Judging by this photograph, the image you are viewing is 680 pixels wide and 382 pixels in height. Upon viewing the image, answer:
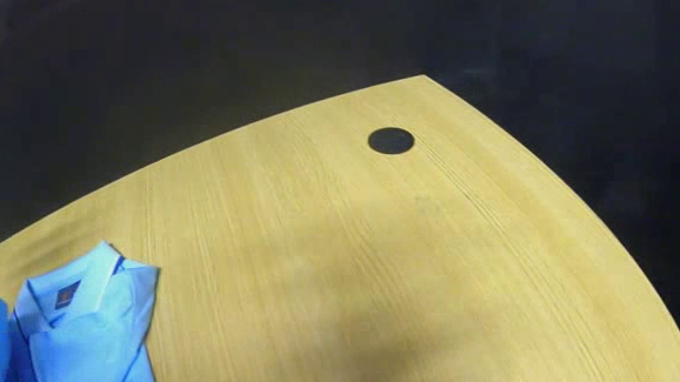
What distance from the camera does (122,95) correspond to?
401mm

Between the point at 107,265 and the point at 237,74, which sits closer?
the point at 107,265

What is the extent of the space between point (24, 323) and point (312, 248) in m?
0.350

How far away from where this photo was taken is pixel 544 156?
636 millimetres

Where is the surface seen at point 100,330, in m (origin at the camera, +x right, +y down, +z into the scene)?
(-0.220, 0.140, 0.274)

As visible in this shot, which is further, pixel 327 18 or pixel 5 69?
pixel 327 18

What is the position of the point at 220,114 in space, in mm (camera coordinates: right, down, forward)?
(-156, -124, 493)

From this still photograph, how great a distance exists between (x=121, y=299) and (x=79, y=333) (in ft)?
0.224

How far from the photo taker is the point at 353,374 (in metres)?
0.236

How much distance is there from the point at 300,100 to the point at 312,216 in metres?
0.242

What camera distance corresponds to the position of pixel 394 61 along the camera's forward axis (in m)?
0.527

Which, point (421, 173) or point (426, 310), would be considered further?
point (421, 173)

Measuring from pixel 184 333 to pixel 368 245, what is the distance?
0.604 feet

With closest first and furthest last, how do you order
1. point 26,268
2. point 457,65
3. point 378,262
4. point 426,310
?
point 426,310 < point 378,262 < point 26,268 < point 457,65

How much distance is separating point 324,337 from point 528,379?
160mm

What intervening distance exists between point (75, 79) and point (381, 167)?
0.368 metres

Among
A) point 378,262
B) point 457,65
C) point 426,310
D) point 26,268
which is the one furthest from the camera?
point 457,65

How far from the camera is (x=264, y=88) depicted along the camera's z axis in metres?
0.490

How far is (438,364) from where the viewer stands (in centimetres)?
23.4

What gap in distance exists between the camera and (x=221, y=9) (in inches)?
14.33

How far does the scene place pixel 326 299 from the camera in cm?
29.0

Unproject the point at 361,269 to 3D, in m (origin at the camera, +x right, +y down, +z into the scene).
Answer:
(0.019, 0.073, 0.308)

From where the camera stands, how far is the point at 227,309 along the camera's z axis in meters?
0.293
